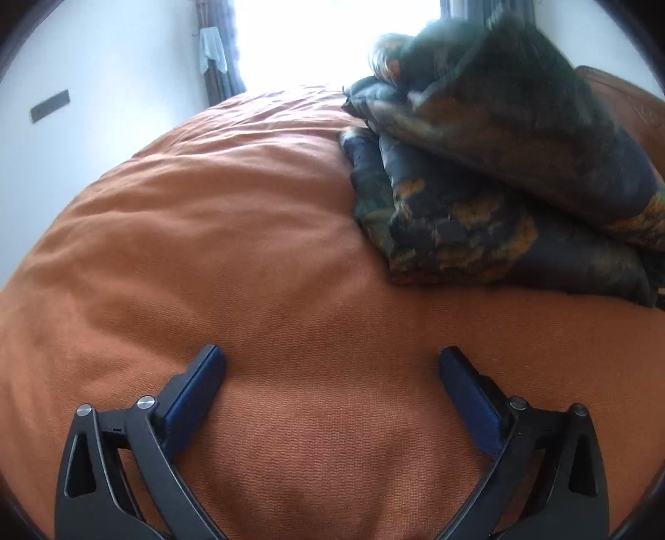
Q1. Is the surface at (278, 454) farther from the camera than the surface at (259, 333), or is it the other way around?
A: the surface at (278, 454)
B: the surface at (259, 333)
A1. B

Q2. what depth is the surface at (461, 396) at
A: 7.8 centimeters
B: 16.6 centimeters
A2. A

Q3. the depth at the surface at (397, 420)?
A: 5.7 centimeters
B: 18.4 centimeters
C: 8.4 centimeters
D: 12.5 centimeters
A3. C

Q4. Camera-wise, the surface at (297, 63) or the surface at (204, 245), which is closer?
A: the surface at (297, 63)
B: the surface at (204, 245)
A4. B

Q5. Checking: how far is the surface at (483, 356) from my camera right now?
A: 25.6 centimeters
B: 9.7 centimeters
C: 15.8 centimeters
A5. B

